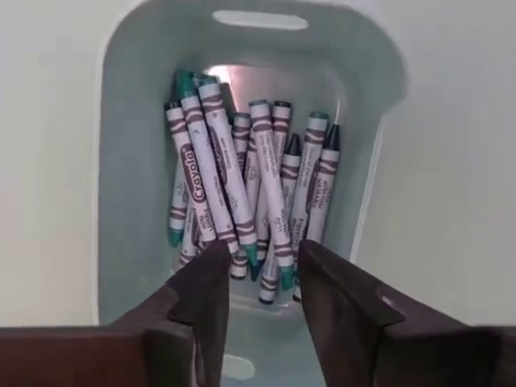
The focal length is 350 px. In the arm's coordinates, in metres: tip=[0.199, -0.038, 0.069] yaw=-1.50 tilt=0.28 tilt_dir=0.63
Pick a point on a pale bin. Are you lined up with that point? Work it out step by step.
Pale bin: pixel (131, 161)
Spot straight below the gripper: (269, 228)
Offset right in the image ≈ -0.056 m
Offset up in the image ≈ 0.030 m
Image right, in the arm's axes = (cos(yaw), sin(yaw)) = (cos(-1.50), sin(-1.50)) = (0.071, -0.997)
Image up, in the arm's axes = (-sin(yaw), cos(yaw)) = (0.997, 0.071)
Move = offset right × image right + offset up × image up = -0.056 × (0.071, -0.997) + 0.030 × (0.997, 0.071) = (0.026, 0.058) m
Target = tip + move = (0.199, -0.038) + (0.026, 0.058) = (0.225, 0.020) m
Distance to move = √(0.026² + 0.058²) = 0.064 m
Lined up (within 0.02 m)? 0.064 ≥ 0.02, so no
